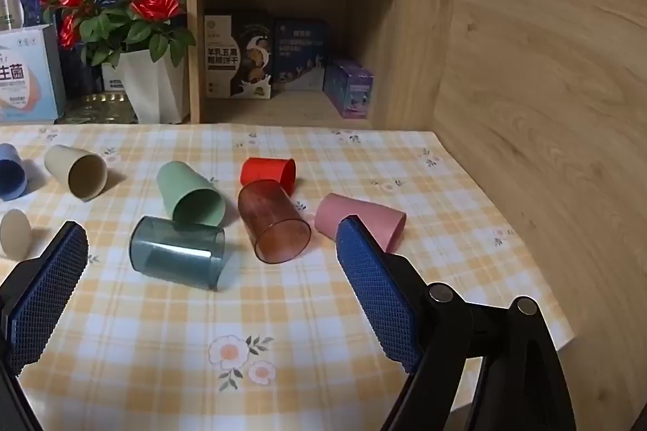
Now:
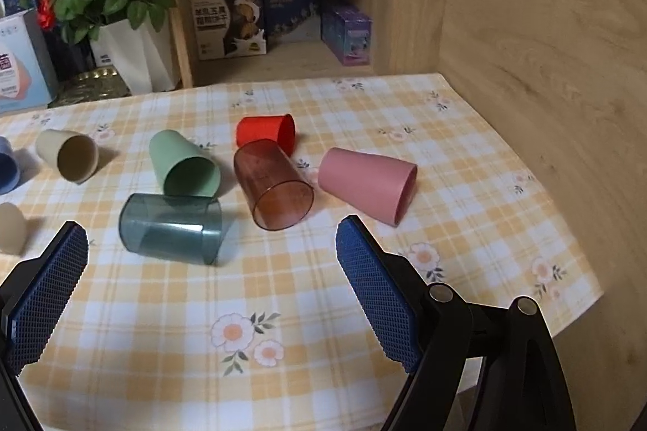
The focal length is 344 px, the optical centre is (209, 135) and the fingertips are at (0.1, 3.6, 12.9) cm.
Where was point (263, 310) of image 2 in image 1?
[258, 334]
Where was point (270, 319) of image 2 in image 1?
[264, 342]
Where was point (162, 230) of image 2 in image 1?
[170, 253]
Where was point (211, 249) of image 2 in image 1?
[213, 275]
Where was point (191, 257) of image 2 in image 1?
[194, 281]
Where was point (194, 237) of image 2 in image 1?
[200, 262]
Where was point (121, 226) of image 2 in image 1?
[131, 245]
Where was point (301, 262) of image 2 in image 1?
[294, 294]
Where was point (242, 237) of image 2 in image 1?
[241, 268]
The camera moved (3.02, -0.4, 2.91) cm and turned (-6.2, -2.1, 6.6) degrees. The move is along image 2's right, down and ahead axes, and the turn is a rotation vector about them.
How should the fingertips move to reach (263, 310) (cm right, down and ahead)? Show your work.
In image 1: (258, 334)
Lens distortion: too large to triangulate
Estimated depth ≈ 28.3 cm
Right of the camera ≈ 5.0 cm
Down from the camera ≈ 16.0 cm
Offset = (right, down, depth) - fingertips = (5.0, 16.0, 28.3) - (0.1, 3.6, 12.9) = (4.9, 12.4, 15.4) cm
Between the fingers? no
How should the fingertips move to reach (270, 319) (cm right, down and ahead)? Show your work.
In image 1: (264, 342)
Lens distortion: too large to triangulate
Estimated depth ≈ 27.4 cm
Right of the camera ≈ 5.5 cm
Down from the camera ≈ 16.6 cm
Offset = (right, down, depth) - fingertips = (5.5, 16.6, 27.4) - (0.1, 3.6, 12.9) = (5.4, 13.0, 14.5) cm
Between the fingers? no
